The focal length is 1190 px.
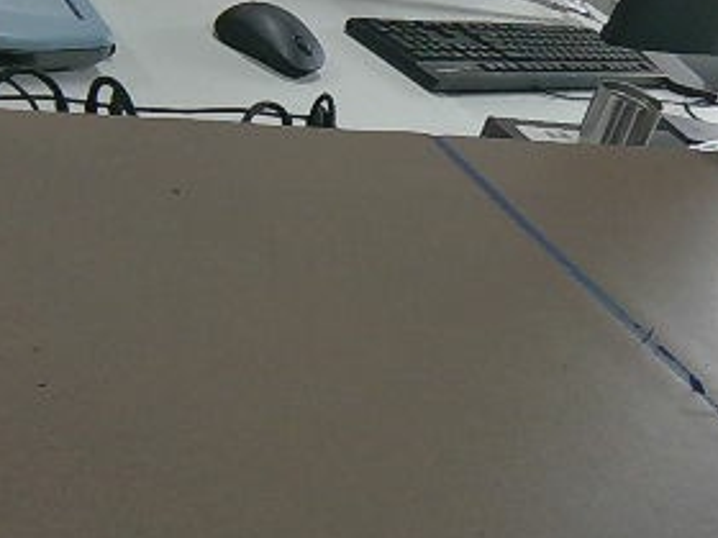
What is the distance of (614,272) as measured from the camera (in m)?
0.695

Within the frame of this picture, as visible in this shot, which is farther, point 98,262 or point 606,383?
point 606,383

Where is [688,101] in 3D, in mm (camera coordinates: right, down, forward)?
(402, -205, 1418)

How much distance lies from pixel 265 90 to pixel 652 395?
1.758ft

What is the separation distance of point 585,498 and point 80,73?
584 millimetres

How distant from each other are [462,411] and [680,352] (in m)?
0.173

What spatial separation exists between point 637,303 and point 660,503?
0.183 meters

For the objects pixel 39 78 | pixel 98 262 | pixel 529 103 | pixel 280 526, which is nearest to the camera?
pixel 280 526

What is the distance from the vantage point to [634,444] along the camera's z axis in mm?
540

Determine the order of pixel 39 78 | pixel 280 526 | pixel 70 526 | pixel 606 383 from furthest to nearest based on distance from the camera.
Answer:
pixel 39 78 > pixel 606 383 > pixel 280 526 > pixel 70 526

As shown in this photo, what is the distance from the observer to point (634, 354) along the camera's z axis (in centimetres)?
61.5

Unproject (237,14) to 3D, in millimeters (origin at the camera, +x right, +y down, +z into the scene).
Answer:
(-108, -229, 1081)

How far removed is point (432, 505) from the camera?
460mm

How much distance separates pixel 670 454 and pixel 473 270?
0.153 meters

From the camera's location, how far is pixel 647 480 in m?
0.518

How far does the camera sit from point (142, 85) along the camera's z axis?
0.949m

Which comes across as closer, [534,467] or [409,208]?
[534,467]

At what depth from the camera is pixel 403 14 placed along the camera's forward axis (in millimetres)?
1347

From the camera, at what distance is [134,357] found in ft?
1.582

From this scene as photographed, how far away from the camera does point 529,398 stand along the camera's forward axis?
0.546m

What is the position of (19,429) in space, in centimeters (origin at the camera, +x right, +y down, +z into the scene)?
(-11.5, 5.5, 42.9)

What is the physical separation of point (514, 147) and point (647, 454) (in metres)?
0.329
